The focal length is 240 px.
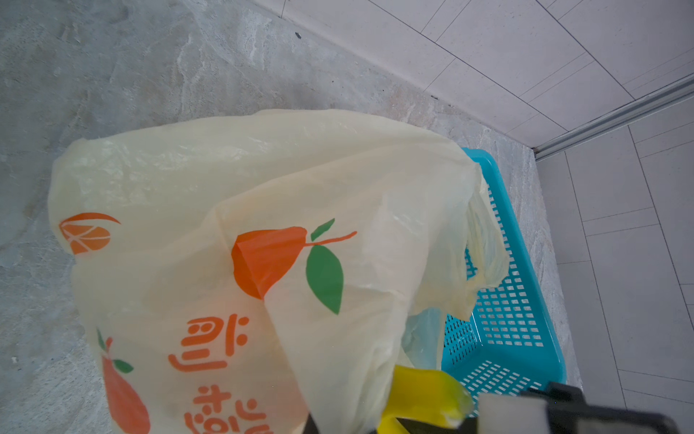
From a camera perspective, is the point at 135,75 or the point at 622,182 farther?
the point at 622,182

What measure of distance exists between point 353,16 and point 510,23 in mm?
277

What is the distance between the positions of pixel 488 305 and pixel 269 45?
0.545 metres

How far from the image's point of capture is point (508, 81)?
1.737 feet

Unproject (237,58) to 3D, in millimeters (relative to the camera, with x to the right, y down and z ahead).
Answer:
(-141, -222, 340)

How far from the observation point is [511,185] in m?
0.631

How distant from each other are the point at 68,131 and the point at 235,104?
167mm

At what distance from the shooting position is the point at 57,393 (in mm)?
200

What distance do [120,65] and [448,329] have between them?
1.883ft

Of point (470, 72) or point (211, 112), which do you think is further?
point (470, 72)

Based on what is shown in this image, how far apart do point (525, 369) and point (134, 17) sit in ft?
2.326

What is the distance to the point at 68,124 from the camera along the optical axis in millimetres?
239

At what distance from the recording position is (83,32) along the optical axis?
0.261 metres

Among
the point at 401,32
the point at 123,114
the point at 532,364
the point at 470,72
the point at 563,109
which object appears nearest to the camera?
the point at 123,114

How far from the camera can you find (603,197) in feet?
2.067

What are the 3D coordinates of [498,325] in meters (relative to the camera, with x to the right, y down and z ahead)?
(0.282, 0.161, 0.422)

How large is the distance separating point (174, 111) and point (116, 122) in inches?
2.24

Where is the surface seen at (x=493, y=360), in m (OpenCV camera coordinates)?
(0.269, 0.214, 0.414)

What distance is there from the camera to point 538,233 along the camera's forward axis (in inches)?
25.38

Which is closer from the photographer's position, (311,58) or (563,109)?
(311,58)

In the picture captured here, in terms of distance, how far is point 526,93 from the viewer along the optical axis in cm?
55.8

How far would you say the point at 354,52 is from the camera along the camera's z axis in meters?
0.461

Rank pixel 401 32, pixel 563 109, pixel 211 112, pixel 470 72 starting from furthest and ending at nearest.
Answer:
pixel 563 109 > pixel 470 72 > pixel 401 32 > pixel 211 112
